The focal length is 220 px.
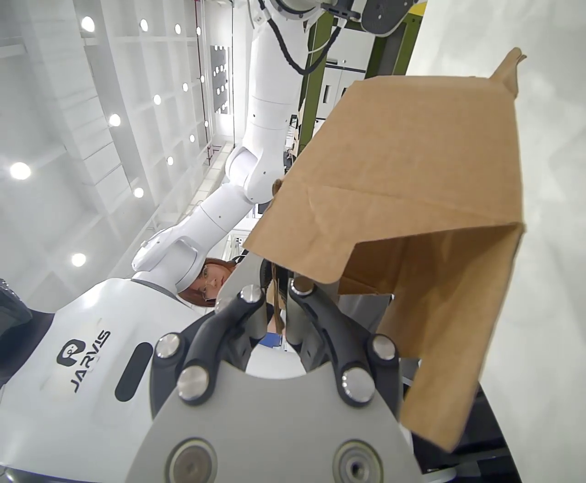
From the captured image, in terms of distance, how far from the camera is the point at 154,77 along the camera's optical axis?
3.921 metres

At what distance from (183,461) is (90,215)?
16.063ft

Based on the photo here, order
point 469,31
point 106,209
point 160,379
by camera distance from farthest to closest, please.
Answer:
point 106,209 > point 469,31 > point 160,379

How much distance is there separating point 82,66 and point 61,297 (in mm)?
3579

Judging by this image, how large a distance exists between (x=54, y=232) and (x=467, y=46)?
4741 mm

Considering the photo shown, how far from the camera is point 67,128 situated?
2894mm

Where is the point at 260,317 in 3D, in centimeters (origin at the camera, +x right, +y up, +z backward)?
(-1.2, -3.3, -8.3)

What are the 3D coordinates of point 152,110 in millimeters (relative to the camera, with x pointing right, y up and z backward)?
(-2693, 2339, -4078)

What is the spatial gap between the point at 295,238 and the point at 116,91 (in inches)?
195.63

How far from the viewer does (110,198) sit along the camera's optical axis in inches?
146.60

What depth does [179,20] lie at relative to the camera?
403.8 centimetres

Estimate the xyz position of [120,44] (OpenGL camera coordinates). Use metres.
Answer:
(-2.734, 2.983, -3.155)

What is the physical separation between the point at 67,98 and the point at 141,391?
4474 millimetres

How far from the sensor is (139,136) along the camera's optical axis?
3937mm

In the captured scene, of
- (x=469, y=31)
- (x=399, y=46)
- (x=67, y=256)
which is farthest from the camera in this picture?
(x=67, y=256)

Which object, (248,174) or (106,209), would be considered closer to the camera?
(248,174)

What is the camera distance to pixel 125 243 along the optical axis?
4126 mm

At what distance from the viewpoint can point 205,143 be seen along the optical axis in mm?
5831

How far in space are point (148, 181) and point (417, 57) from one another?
5.045 m

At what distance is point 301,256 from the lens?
0.223ft

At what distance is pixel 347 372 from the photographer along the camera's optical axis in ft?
0.187

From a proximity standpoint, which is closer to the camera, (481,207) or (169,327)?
(481,207)

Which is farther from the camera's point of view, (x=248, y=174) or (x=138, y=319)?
(x=248, y=174)
